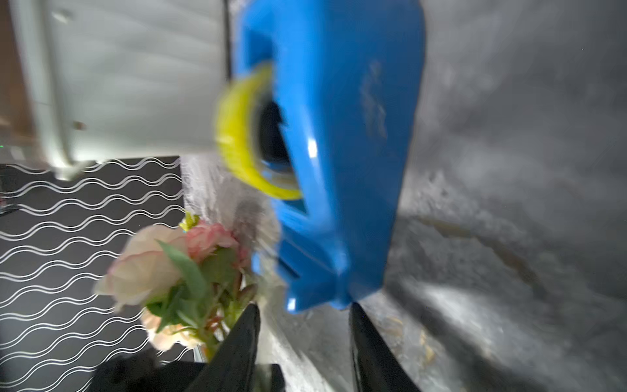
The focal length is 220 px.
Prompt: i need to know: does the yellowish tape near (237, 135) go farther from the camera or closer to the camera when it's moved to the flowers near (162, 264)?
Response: farther

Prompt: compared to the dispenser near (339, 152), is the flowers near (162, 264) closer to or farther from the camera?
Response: farther

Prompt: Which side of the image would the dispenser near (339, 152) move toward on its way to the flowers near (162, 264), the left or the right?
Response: left

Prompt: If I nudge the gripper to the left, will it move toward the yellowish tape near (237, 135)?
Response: Yes.

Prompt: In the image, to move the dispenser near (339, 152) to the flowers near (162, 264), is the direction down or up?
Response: down

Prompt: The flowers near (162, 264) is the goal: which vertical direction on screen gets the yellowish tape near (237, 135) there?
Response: down

